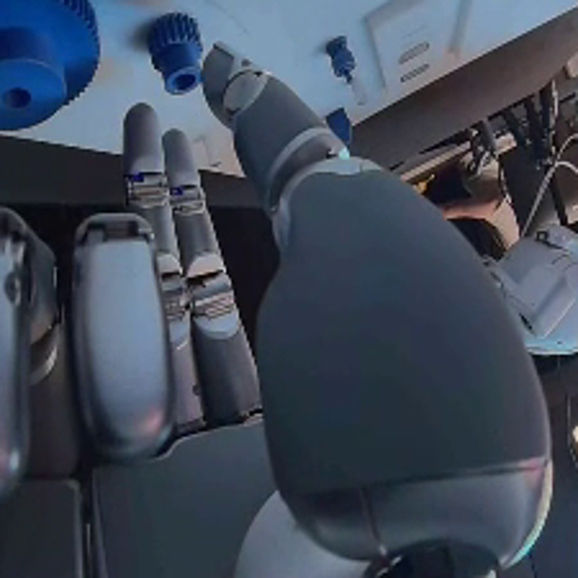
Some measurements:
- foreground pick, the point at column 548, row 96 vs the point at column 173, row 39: point at column 173, row 39
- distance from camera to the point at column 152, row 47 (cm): 11.3
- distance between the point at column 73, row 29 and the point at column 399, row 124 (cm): 39.9
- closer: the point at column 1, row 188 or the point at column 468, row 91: point at column 1, row 188
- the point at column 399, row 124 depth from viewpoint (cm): 40.5
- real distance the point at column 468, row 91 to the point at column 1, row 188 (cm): 48.6
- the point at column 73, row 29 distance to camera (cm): 8.2
